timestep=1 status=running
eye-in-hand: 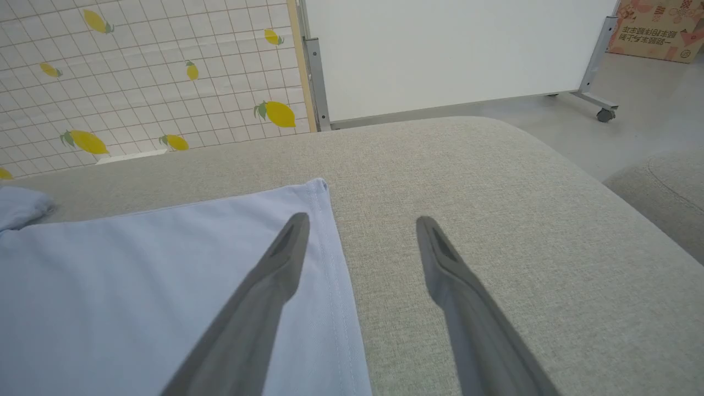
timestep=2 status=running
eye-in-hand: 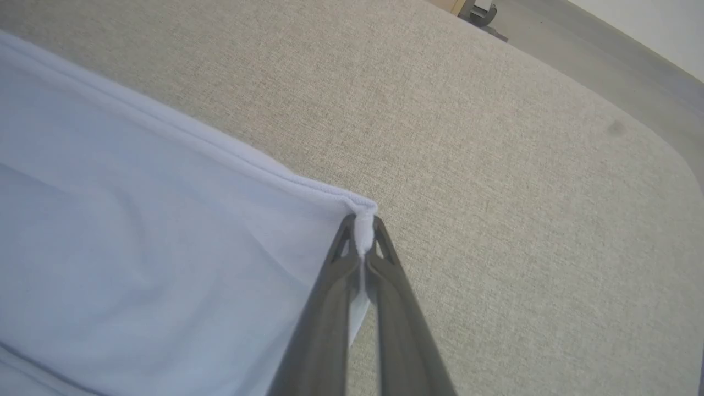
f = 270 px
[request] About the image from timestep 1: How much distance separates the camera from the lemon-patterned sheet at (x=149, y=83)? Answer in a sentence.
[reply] I'd estimate 0.733 metres.
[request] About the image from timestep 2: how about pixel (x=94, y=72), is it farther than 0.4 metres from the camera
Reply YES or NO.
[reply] NO.
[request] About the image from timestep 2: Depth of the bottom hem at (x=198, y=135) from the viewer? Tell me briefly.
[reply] Around 0.155 metres.
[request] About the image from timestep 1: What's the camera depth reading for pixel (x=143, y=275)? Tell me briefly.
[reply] Depth: 0.204 metres.
